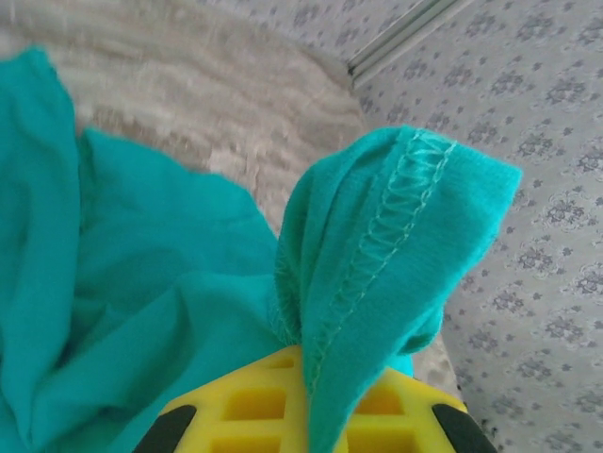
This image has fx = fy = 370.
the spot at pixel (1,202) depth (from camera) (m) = 0.25
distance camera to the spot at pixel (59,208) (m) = 0.26
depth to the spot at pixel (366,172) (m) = 0.06
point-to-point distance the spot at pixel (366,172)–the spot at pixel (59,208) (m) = 0.27
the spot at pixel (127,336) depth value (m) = 0.23
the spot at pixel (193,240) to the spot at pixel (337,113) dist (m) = 0.39
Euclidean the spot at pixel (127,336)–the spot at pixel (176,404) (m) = 0.20
